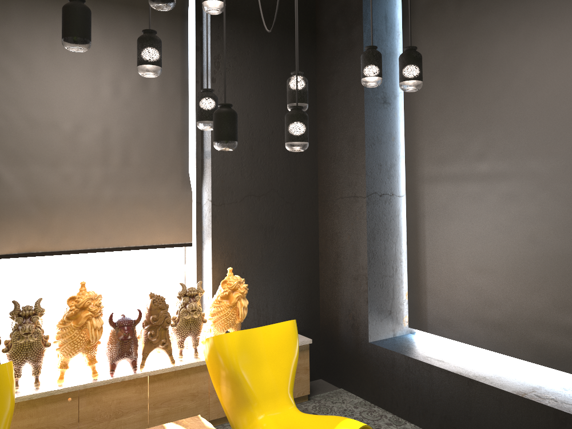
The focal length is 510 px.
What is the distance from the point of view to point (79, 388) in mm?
3329

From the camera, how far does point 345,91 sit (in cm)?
444

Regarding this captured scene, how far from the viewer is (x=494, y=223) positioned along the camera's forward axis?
12.2 ft

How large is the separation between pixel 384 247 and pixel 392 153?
0.82 meters

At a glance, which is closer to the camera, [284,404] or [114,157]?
[284,404]

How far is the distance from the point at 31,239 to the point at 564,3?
403 centimetres

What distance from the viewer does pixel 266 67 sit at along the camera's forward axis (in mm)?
4498

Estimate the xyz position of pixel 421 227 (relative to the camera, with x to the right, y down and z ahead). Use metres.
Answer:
(1.15, 0.11, 4.33)

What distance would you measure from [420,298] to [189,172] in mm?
2265

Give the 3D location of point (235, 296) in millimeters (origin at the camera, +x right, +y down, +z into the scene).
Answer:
(-378, 609, 3832)

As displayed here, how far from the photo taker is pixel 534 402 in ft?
10.1

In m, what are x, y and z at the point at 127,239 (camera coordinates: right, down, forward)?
(-1.28, 0.20, 4.10)

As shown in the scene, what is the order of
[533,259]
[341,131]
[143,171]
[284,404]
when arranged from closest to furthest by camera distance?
1. [284,404]
2. [533,259]
3. [143,171]
4. [341,131]

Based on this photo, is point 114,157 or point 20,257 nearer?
point 20,257

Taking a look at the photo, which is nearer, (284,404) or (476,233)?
(284,404)

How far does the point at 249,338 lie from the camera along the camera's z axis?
10.8 feet

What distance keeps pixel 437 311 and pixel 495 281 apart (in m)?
0.63

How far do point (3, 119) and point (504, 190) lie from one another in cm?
364

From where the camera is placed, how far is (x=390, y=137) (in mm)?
4401

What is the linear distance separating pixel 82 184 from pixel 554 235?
11.2ft

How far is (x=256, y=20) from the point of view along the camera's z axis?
4428 mm

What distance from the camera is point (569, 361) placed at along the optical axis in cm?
333

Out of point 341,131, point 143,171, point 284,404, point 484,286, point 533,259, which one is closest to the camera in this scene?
point 284,404
